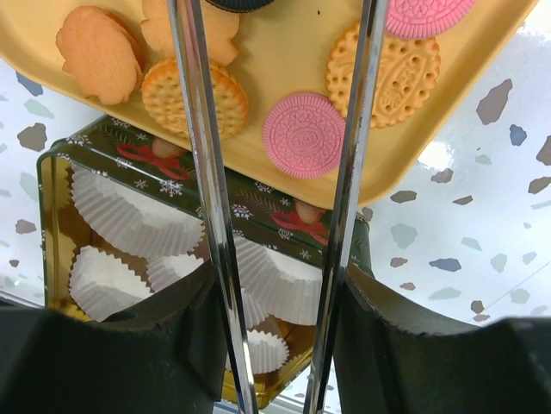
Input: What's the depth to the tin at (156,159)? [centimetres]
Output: around 16.5 cm
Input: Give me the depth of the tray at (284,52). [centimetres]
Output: around 15.3 cm
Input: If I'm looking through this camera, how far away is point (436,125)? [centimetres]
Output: around 15.1 cm
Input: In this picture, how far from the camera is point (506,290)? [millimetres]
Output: around 221 mm
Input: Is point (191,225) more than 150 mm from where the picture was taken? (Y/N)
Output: Y
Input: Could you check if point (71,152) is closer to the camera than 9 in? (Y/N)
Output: Y
